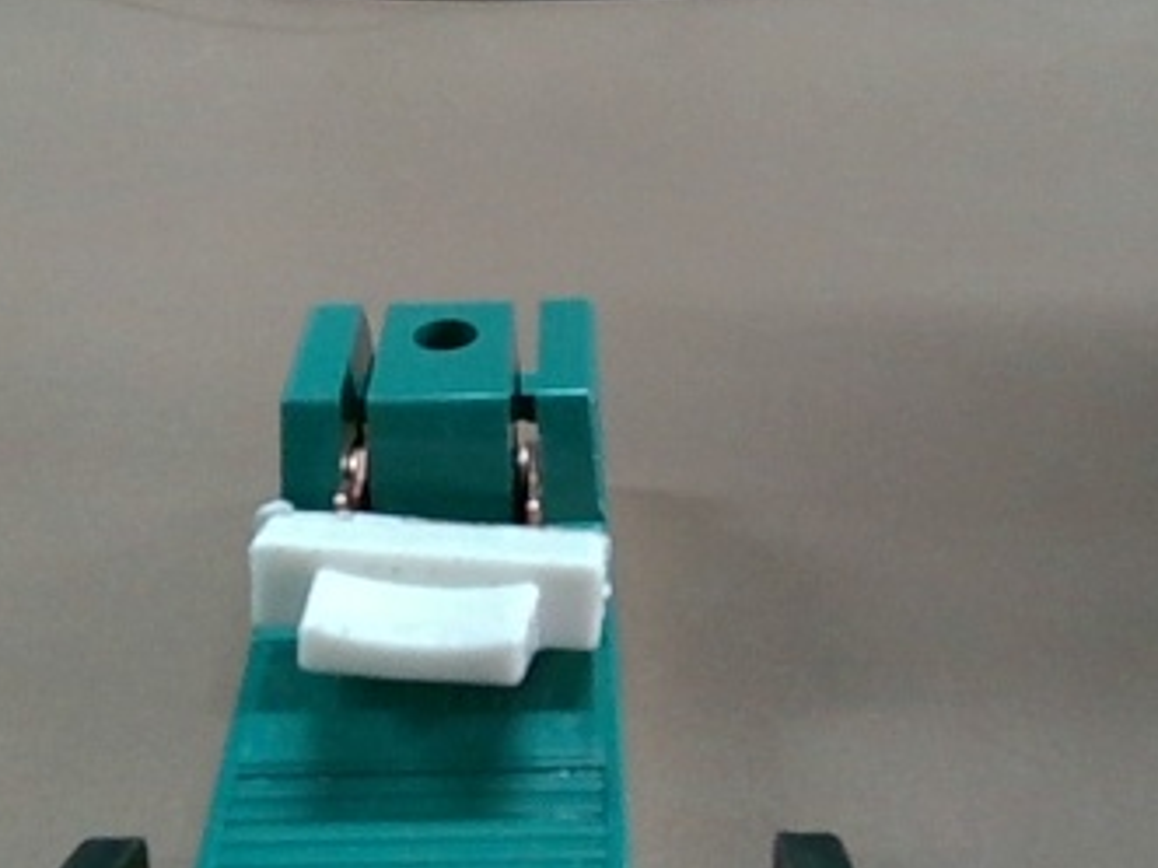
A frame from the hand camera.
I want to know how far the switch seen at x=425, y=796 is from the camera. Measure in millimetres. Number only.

139

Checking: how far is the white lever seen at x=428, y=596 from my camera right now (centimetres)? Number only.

14.1

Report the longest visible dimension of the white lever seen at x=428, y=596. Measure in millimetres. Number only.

37

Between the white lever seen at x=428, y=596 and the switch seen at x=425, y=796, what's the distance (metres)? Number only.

0.020

